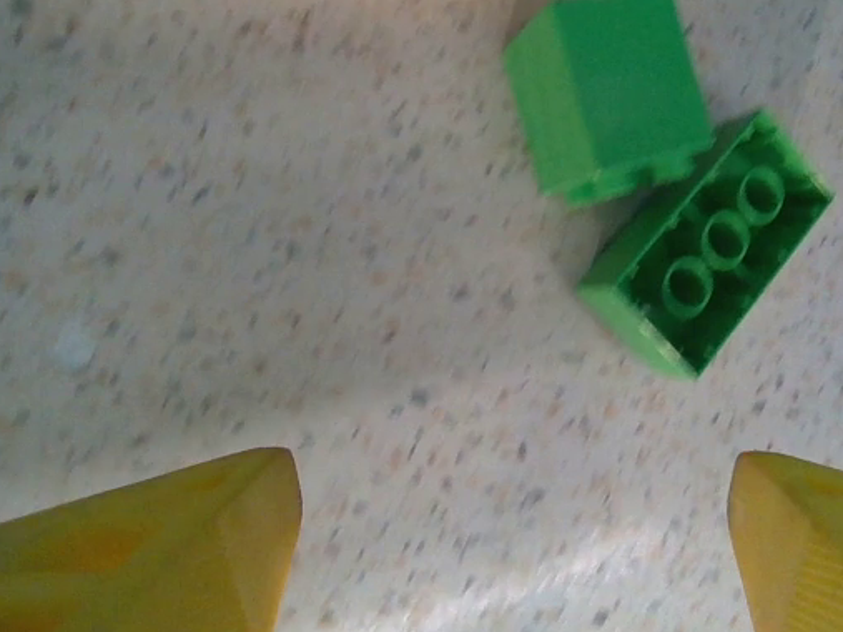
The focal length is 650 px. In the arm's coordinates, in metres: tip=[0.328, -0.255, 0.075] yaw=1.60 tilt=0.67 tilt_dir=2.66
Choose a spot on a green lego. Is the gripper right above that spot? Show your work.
Green lego: pixel (675, 281)
Going straight down, the gripper lands at: (418, 419)
Offset right in the image ≈ 0.059 m
Offset up in the image ≈ 0.033 m
Image right, in the arm's axes = (cos(yaw), sin(yaw)) = (cos(1.60), sin(1.60)) = (-0.029, 1.000)
Image up, in the arm's axes = (-sin(yaw), cos(yaw)) = (-1.000, -0.029)
Move = offset right · image right + offset up · image up = 0.059 · (-0.029, 1.000) + 0.033 · (-1.000, -0.029) = (-0.035, 0.058) m
New position = tip + move = (0.328, -0.255) + (-0.035, 0.058) = (0.293, -0.197) m
Distance to move = √((-0.035)² + 0.058²) = 0.068 m
Lined up (within 0.02 m)? 0.068 ≥ 0.02, so no
